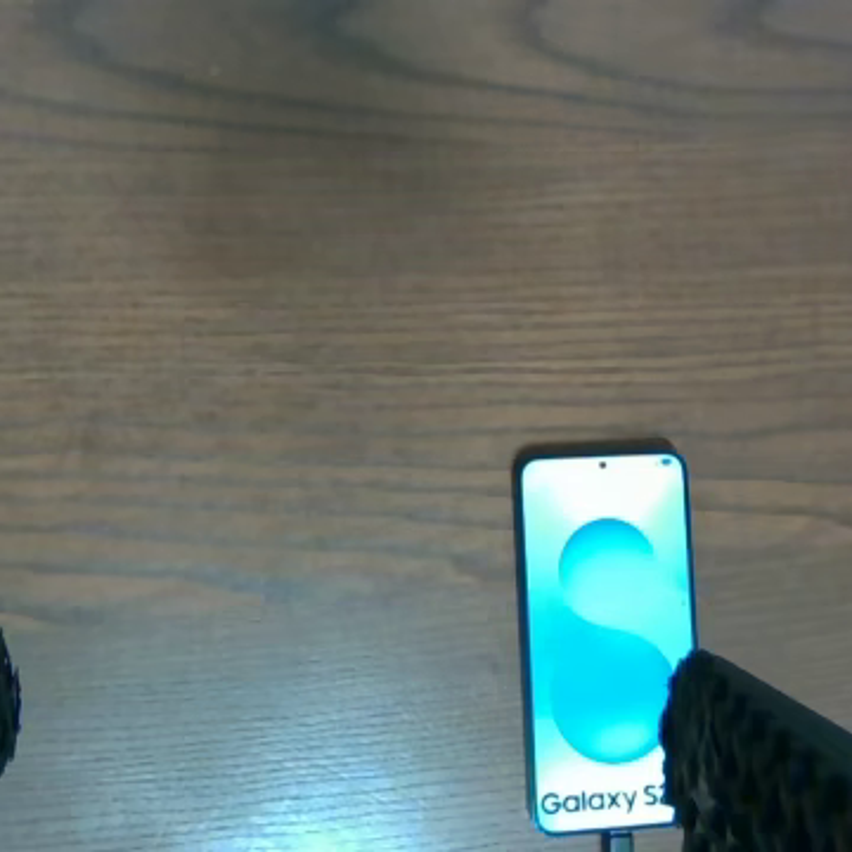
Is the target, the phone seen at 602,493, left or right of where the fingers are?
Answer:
With the gripper as reference, the phone seen at 602,493 sits to the right.
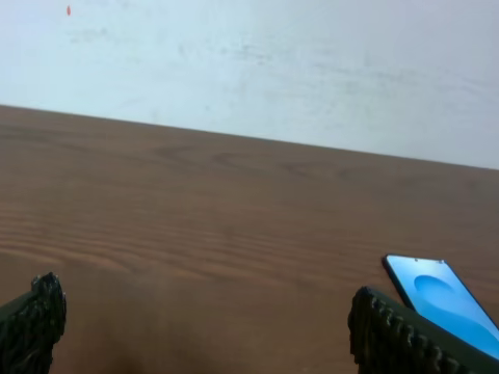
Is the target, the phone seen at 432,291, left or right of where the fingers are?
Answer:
With the gripper as reference, the phone seen at 432,291 sits to the right.
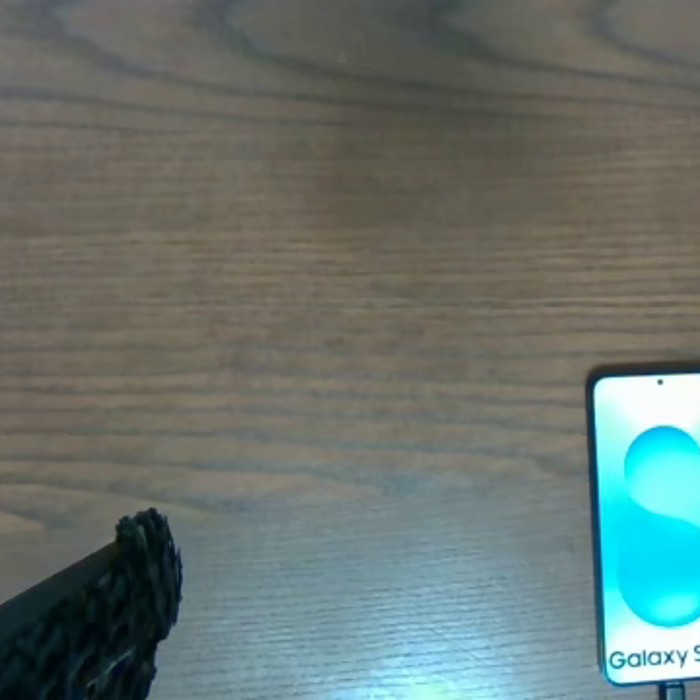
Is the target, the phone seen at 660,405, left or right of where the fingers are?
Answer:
With the gripper as reference, the phone seen at 660,405 sits to the right.
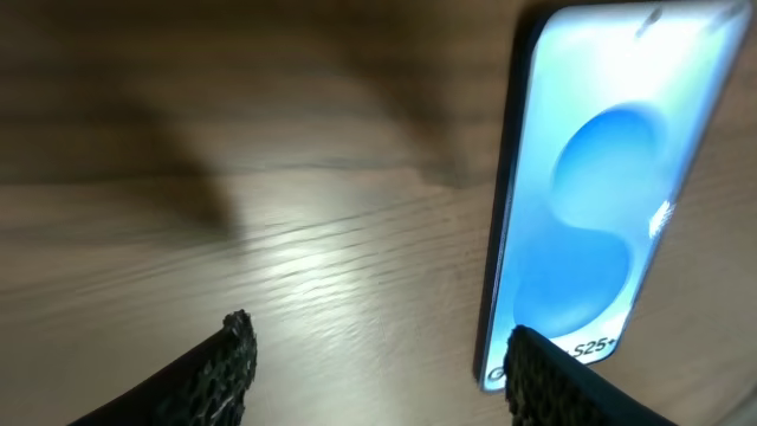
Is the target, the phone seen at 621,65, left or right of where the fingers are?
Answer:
With the gripper as reference, the phone seen at 621,65 sits to the right.
